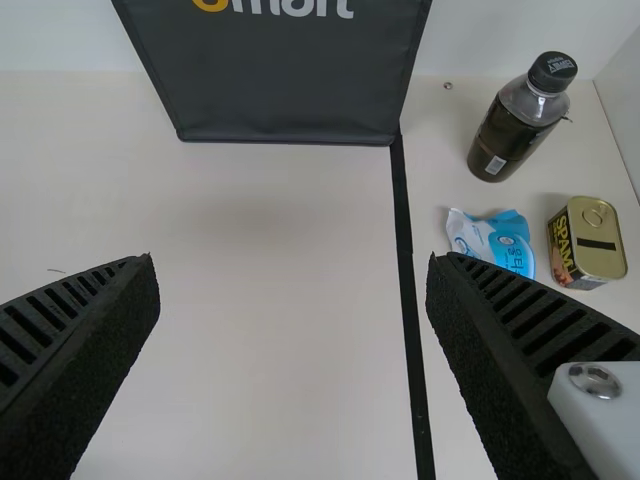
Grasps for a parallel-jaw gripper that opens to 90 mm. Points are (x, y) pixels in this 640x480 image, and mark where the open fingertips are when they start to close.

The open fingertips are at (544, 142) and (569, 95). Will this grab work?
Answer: No

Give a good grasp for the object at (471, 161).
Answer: [[504, 78], [578, 102]]

